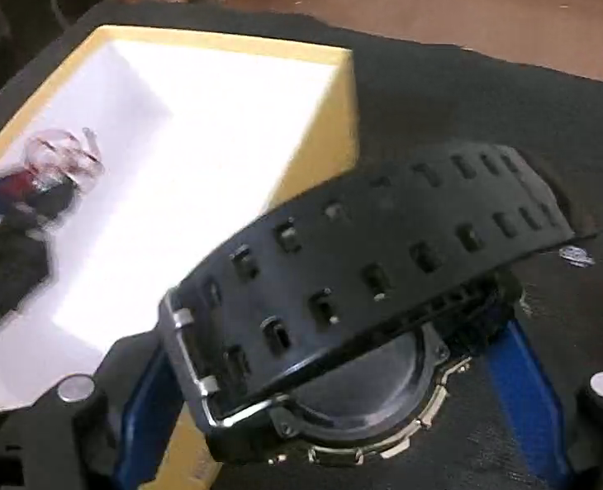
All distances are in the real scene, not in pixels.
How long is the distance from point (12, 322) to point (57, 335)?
0.161 ft

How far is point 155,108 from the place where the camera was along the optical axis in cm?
47.0

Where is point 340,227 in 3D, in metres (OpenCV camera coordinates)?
(0.006, -0.003, 0.074)

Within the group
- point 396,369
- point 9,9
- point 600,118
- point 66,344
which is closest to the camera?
point 396,369

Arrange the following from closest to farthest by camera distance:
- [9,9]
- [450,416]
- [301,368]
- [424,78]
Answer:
[301,368] < [450,416] < [424,78] < [9,9]

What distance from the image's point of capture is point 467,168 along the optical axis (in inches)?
3.07

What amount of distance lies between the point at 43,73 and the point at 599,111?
647 millimetres

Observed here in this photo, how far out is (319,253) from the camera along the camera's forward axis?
74 mm

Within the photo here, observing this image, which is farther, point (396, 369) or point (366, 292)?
point (396, 369)

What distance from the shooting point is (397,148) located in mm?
420

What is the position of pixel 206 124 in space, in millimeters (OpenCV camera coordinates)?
(-90, -111, 458)

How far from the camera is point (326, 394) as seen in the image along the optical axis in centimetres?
9.2

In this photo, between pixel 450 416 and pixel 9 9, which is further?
pixel 9 9

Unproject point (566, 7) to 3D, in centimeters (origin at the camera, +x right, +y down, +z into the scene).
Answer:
(77.0, -67.2, 120.4)

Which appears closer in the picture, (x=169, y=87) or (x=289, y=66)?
(x=289, y=66)

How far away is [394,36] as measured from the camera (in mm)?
1208

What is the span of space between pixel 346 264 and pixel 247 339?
18 mm

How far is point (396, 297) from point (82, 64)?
1.378 ft

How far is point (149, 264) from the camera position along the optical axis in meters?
0.387

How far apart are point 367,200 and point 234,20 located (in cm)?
57.1

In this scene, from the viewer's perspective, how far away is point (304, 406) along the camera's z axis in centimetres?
9.2

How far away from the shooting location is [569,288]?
1.068 ft

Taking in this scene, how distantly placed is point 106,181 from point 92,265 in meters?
0.089
